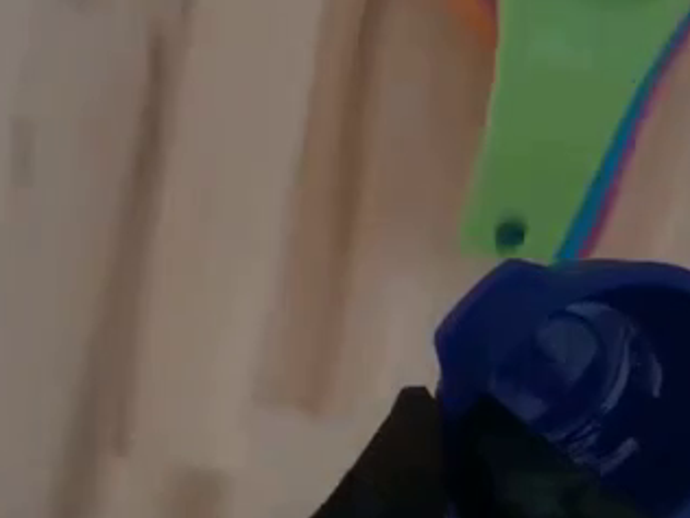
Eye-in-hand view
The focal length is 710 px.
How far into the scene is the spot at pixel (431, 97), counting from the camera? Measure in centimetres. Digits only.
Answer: 24.6
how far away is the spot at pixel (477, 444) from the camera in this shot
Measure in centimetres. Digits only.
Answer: 8.3
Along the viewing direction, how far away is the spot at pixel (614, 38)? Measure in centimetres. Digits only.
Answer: 17.8
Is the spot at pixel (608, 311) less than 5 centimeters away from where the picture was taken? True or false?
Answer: false
